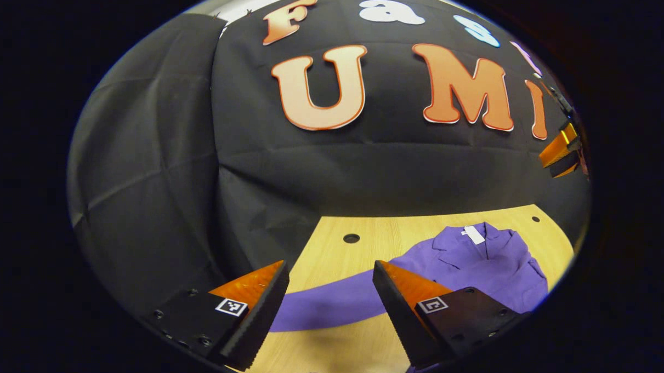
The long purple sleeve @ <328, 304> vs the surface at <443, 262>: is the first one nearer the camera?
yep
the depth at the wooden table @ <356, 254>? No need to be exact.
19 in
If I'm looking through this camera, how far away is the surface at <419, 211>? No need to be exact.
25 in
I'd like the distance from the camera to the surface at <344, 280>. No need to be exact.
15 in
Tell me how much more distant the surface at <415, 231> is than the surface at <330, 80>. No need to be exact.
4 in
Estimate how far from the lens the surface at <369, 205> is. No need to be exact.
26 in
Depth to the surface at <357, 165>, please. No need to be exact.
23 in
